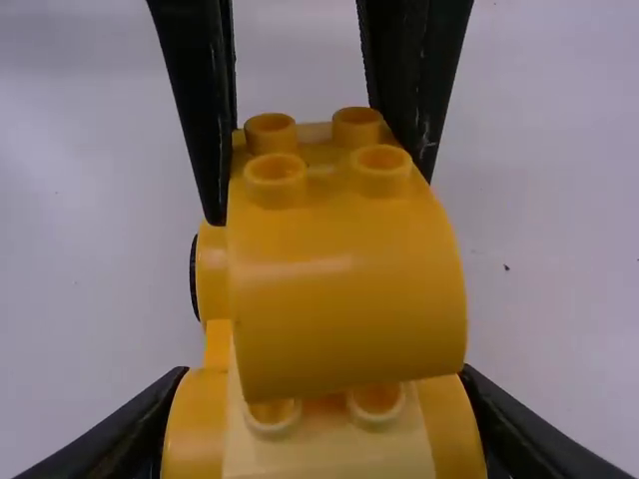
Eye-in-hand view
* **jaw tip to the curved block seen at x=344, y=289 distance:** 5.0 cm
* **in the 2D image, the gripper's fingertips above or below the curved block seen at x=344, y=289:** below
